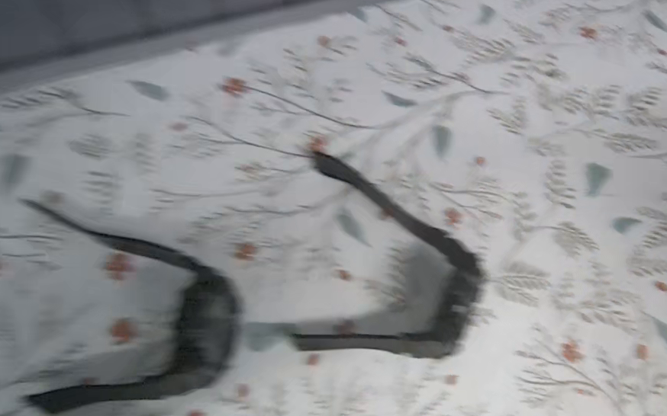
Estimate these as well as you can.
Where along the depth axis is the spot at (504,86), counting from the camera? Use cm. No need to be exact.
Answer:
roughly 41cm
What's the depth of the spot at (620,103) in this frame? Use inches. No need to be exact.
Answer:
roughly 16in
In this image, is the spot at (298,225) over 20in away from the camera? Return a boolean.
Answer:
false
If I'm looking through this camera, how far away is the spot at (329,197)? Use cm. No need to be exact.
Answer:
roughly 35cm
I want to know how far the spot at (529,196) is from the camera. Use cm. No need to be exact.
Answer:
roughly 36cm
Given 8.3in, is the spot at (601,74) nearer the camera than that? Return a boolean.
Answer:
false
